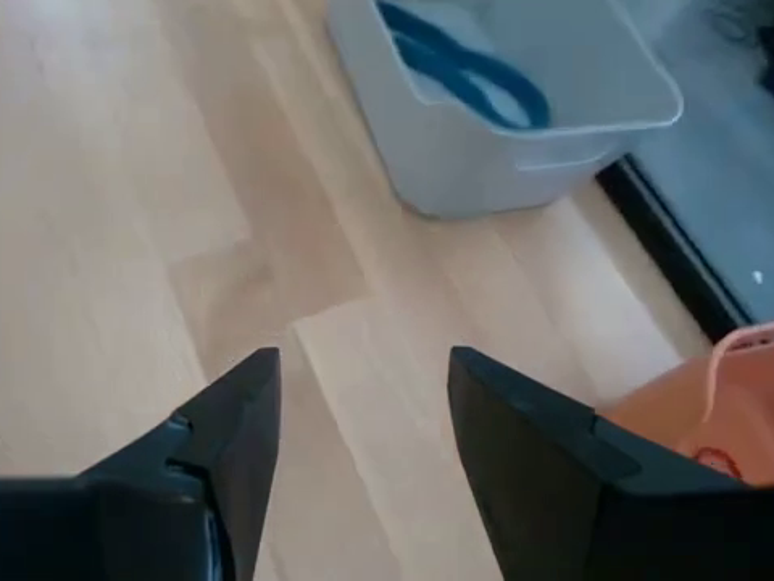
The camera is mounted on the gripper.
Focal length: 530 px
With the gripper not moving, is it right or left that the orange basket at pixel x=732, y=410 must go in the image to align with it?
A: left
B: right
A
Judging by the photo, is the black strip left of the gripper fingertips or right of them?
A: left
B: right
B
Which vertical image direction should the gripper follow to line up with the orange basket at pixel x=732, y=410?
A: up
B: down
B
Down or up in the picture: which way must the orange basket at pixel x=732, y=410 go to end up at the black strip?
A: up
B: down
A
